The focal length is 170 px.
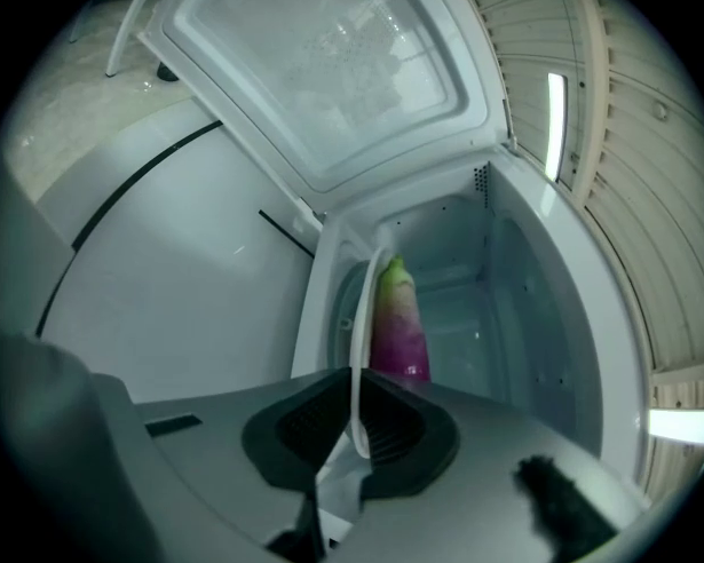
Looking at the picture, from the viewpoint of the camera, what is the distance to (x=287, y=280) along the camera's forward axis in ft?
0.602

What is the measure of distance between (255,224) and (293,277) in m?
0.070

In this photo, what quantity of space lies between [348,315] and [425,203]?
0.151m

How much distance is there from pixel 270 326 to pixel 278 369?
0.135 ft

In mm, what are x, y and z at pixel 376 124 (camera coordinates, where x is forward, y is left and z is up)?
(128, -21, 147)

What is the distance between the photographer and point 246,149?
0.505 ft

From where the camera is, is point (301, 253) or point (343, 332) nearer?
point (343, 332)

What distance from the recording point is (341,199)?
0.198 m

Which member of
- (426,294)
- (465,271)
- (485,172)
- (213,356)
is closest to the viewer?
(213,356)

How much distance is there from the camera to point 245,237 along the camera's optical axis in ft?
0.492

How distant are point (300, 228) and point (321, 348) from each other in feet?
0.501

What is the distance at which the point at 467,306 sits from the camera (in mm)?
306

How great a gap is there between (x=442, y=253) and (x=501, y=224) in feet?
0.383

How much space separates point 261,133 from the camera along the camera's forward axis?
141 mm

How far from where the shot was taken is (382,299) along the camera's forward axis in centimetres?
13.8

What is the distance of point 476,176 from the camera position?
0.135 m

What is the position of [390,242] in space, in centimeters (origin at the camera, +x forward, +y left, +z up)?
(25.8, -5.9, 6.1)

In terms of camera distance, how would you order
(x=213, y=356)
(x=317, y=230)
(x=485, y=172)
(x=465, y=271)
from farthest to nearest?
1. (x=465, y=271)
2. (x=317, y=230)
3. (x=485, y=172)
4. (x=213, y=356)

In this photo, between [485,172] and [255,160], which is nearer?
[485,172]

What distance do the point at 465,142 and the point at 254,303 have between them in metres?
0.245

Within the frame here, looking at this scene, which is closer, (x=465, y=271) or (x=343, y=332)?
(x=343, y=332)

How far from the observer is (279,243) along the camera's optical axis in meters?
0.185

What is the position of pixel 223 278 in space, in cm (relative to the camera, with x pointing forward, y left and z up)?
(12.6, 10.7, 0.2)
